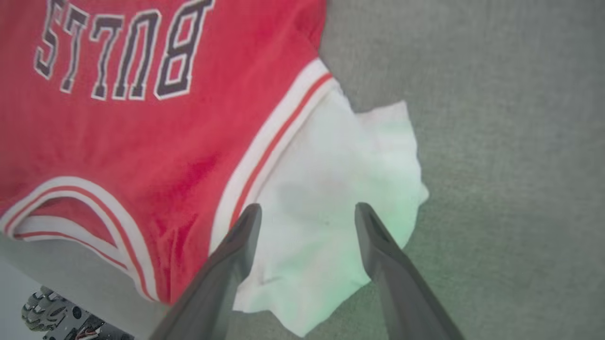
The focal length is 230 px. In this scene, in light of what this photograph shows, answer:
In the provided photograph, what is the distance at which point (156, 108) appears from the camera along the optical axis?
173 mm

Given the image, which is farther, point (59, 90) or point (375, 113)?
point (59, 90)

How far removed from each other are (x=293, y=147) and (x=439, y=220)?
10.0 cm

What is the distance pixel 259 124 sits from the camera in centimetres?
14.9

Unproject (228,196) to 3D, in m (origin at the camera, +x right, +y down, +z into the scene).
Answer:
(-0.049, 0.018, 0.155)

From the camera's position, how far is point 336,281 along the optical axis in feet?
0.475

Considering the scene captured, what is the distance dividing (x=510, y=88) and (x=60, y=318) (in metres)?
0.722

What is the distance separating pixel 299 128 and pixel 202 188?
0.081m

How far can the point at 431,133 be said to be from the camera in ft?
0.453

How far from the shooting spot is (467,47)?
0.136 meters

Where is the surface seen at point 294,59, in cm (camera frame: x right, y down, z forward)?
(-0.5, -6.9, 14.6)

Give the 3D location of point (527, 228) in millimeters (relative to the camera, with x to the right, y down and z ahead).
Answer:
(127, 33, 126)

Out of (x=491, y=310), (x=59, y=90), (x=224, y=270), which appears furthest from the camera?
(x=59, y=90)

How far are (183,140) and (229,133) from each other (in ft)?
0.124

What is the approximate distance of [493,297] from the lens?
0.134 m

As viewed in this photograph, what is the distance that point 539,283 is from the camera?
0.126 meters

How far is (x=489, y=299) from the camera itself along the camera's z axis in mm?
135

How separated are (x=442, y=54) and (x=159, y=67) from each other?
19.4 centimetres

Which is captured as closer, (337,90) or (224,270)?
(224,270)

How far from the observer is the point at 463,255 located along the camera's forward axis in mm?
138

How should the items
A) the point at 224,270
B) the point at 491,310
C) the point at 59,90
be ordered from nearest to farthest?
the point at 224,270 < the point at 491,310 < the point at 59,90

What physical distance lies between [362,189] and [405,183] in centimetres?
2.4
